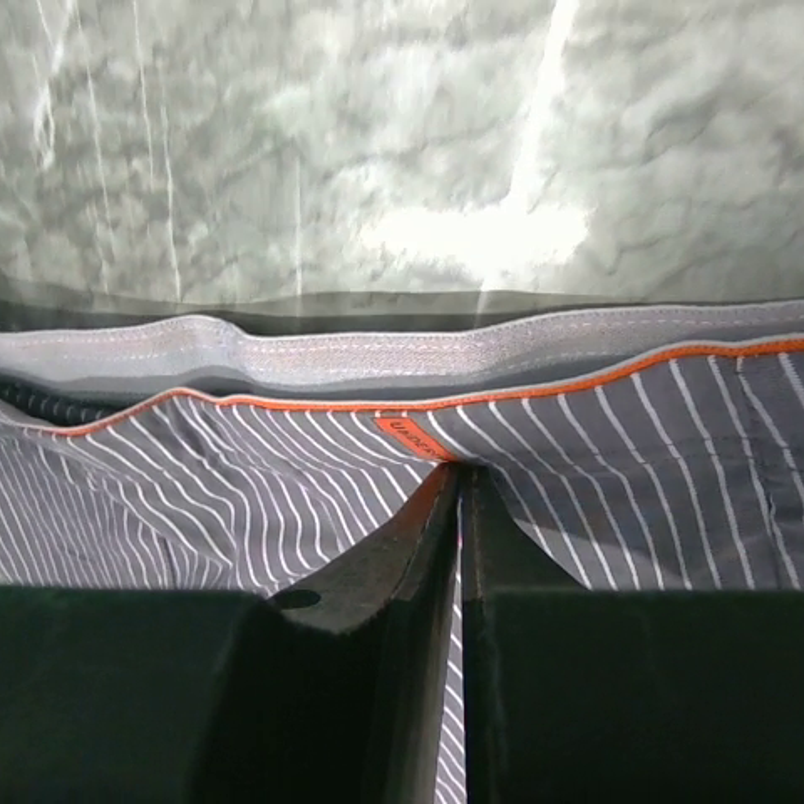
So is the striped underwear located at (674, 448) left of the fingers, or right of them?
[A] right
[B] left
[A]
